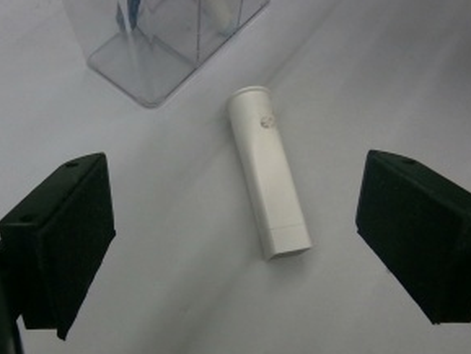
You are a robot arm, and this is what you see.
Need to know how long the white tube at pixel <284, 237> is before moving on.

90 millimeters

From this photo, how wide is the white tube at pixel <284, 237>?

21 millimeters

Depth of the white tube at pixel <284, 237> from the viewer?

165 millimeters

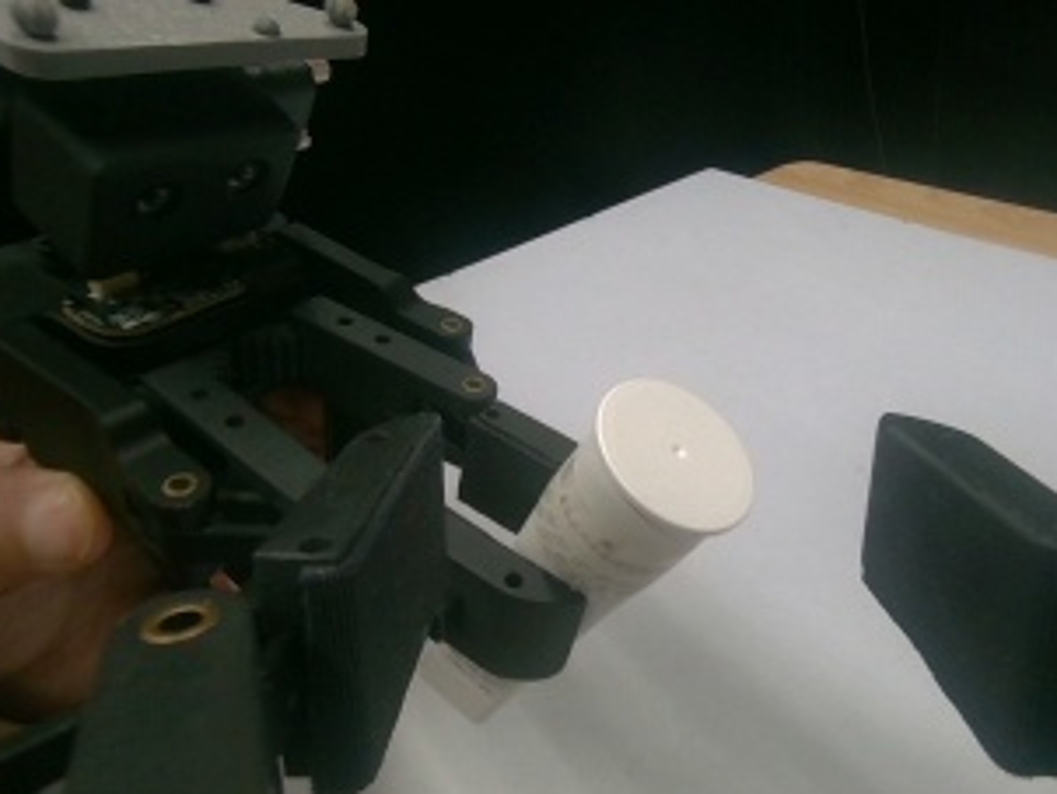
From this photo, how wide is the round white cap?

26 millimeters

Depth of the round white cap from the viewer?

110 millimeters

